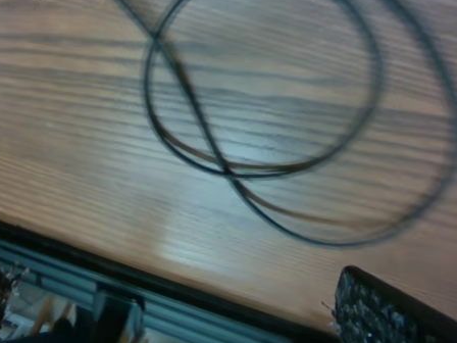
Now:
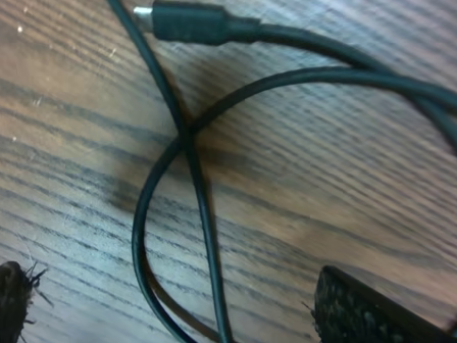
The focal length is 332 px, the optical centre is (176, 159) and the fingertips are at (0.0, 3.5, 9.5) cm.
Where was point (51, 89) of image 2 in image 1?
[68, 31]
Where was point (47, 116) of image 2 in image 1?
[73, 49]
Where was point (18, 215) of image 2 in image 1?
[80, 115]
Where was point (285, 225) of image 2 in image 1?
[236, 80]
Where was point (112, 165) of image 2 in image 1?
[120, 69]
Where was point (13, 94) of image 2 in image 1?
[48, 41]
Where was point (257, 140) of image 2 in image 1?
[201, 29]
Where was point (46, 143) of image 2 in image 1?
[78, 66]
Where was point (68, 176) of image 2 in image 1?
[99, 83]
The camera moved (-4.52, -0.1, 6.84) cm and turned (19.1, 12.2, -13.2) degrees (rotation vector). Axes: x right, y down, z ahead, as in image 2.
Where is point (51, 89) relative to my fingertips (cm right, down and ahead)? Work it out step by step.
In image 1: (68, 31)
Lens distortion: small
With the camera's turn undone = (68, 31) rotated by (-19.1, -12.2, 13.2) degrees = (17, 112)
Shift in x = 17 − 51 = -34 px
Pixels from centre = 17 − 176 = -159 px
Depth = (focal length × move right − pixels from centre × move ahead) / shift = (332 × (-4.52) − (-159) × 6.84) / (-34) = (-1500.64 − (-1087.56)) / (-34) = -413.08 / (-34) = 12.1 cm
Right of the camera = (x − centre x) × depth / focal length = (51 − 176) × 12.1 / 332 = -4.6 cm
Down from the camera = (y − centre y) × depth / focal length = (89 − 159) × 12.1 / 332 = -2.6 cm
Offset = (right, down, depth) − fingertips = (-4.6, -2.6, 12.1) − (0.0, 3.5, 9.5) = (-4.6, -6.1, 2.6) cm
Between the fingers? no
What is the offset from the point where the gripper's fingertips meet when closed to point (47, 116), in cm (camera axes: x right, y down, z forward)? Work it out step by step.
In image 1: (73, 49)
Lens distortion: small
With the camera's turn undone = (73, 49) rotated by (-19.1, -12.2, 13.2) degrees = (16, 130)
Shift in x = 16 − 47 = -31 px
Pixels from centre = 16 − 176 = -160 px
Depth = (focal length × move right − pixels from centre × move ahead) / shift = (332 × (-4.52) − (-160) × 6.84) / (-31) = (-1500.64 − (-1094.4)) / (-31) = -406.24 / (-31) = 13.1 cm
Right of the camera = (x − centre x) × depth / focal length = (47 − 176) × 13.1 / 332 = -5.1 cm
Down from the camera = (y − centre y) × depth / focal length = (116 − 159) × 13.1 / 332 = -1.7 cm
Offset = (right, down, depth) − fingertips = (-5.1, -1.7, 13.1) − (0.0, 3.5, 9.5) = (-5.1, -5.2, 3.6) cm
Between the fingers? no
